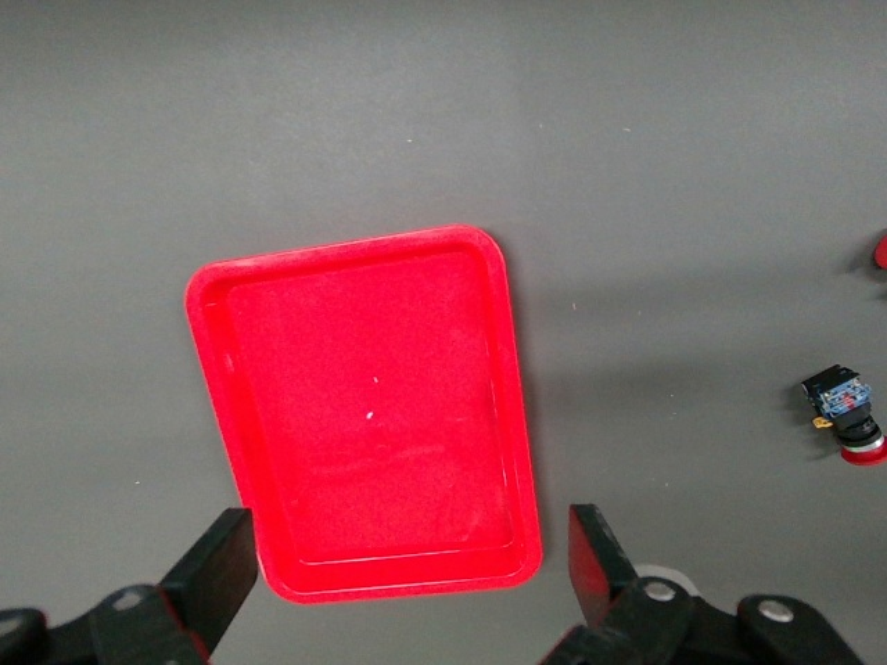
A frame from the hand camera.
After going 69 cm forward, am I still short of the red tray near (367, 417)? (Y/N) N
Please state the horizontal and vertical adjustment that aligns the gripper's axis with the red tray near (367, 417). Go 6.3 cm left and 3.8 cm down.
